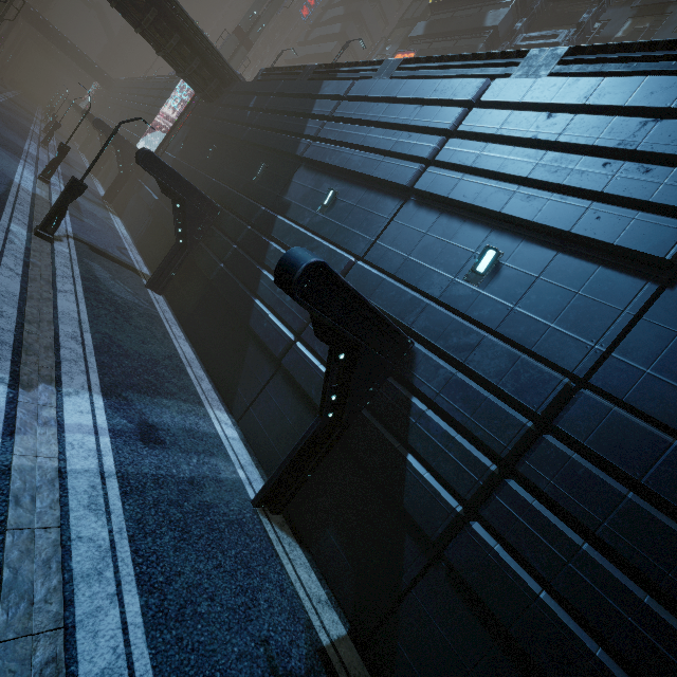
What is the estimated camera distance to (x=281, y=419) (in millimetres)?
9047

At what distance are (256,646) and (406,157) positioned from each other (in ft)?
37.2

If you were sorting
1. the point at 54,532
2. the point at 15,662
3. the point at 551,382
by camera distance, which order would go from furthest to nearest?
the point at 551,382, the point at 54,532, the point at 15,662

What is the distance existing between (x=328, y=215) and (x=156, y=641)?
34.9 feet

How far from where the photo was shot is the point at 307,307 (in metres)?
5.08

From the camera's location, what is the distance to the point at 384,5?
4294cm

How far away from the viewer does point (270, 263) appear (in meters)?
11.6

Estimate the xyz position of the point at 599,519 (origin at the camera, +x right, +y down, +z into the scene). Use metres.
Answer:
(3.67, 2.55, 4.76)

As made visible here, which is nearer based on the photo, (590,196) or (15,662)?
(15,662)

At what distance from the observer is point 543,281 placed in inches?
259

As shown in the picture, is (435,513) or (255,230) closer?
(435,513)

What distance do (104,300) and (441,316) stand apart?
35.4 ft

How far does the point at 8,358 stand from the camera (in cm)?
644

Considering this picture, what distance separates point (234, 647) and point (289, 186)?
43.8 feet

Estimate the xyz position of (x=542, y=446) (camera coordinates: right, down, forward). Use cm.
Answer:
(327, 174, 544)

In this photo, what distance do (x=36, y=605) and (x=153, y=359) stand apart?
23.6ft

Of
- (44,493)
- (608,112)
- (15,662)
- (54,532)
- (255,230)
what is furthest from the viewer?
(255,230)

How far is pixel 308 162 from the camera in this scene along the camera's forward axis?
13.0 metres

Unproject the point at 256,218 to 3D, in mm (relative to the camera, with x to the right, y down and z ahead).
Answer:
(-3270, -4788, 13500)

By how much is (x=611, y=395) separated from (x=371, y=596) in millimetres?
5429

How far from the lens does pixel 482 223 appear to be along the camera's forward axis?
7.79 m

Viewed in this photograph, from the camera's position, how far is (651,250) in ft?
18.3
